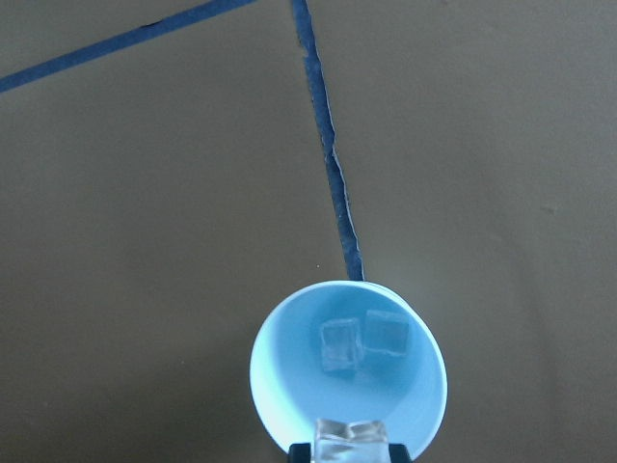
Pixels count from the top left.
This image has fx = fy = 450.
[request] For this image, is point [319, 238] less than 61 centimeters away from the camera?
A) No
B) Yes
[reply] B
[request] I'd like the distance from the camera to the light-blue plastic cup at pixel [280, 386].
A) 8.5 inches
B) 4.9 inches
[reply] A
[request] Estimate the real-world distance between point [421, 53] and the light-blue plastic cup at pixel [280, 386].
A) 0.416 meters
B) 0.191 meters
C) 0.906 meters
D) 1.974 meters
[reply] B
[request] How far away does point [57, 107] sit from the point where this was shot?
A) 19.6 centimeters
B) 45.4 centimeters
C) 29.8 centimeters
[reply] C
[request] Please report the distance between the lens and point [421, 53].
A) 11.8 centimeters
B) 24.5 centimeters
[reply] B
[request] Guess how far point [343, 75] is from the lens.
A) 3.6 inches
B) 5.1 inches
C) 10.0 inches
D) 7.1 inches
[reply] C
